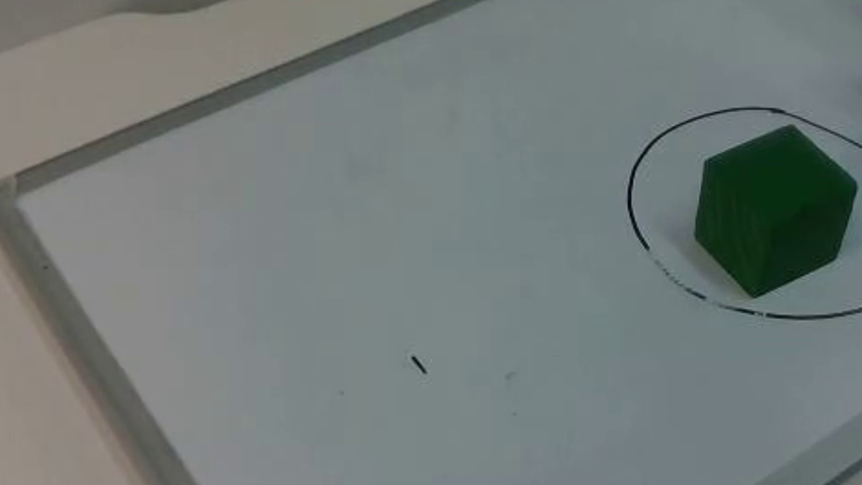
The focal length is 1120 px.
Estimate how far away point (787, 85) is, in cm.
62.3
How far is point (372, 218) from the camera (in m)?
0.56
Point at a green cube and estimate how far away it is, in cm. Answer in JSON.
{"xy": [775, 196], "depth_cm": 48.9}
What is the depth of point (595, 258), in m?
0.54
